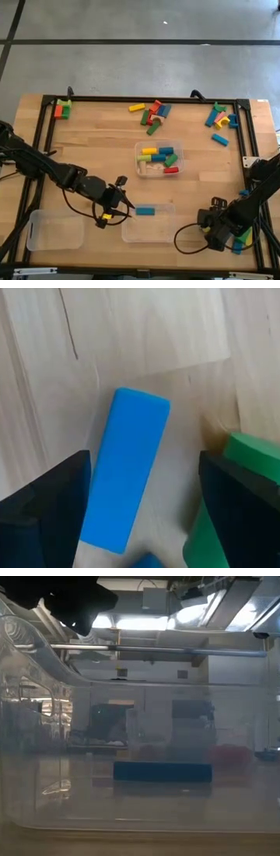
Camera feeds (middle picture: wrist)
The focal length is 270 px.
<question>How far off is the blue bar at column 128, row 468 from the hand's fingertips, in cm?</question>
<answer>1.3cm</answer>
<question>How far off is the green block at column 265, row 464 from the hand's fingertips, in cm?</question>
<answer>4.3cm</answer>
